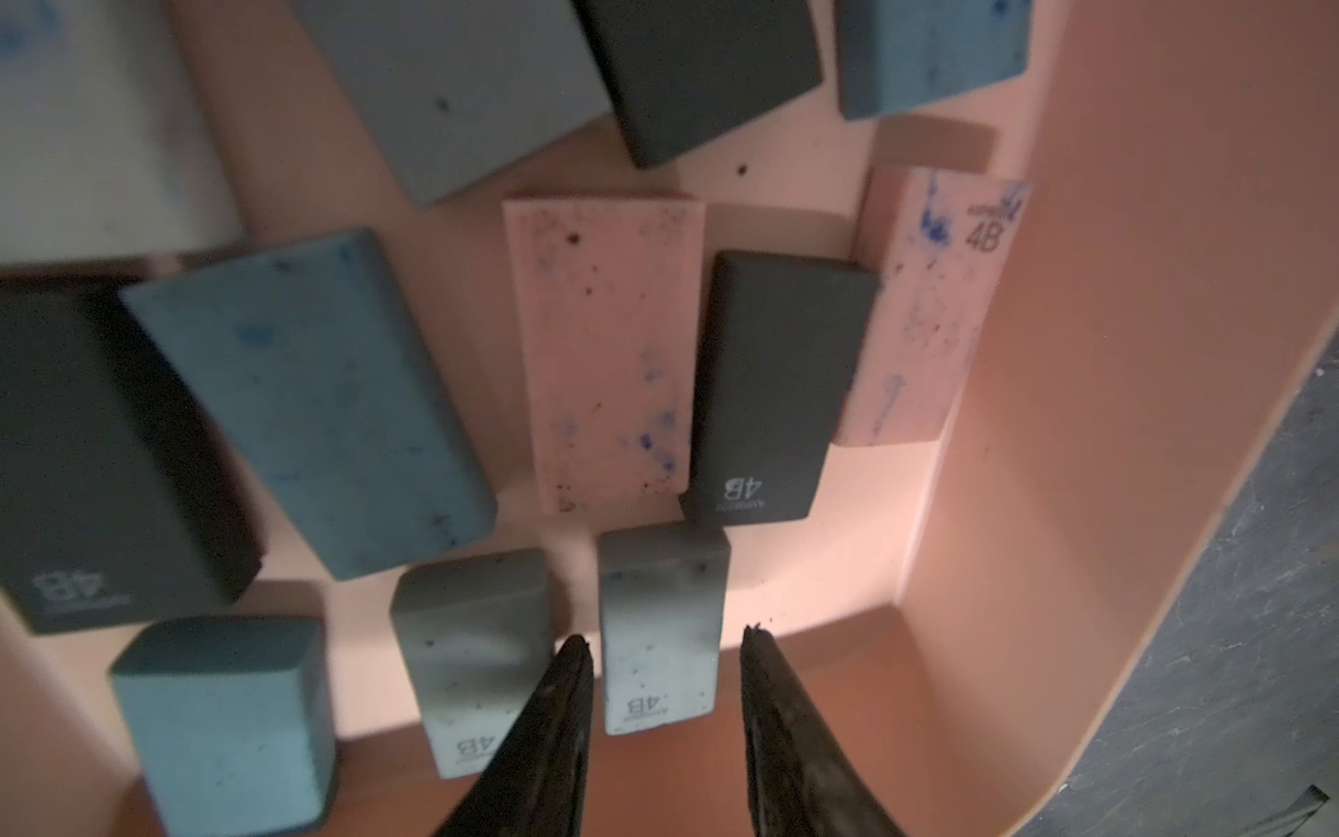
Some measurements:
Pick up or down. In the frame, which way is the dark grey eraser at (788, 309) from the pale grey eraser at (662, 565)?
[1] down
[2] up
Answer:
2
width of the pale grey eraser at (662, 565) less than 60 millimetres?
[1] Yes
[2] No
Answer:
1
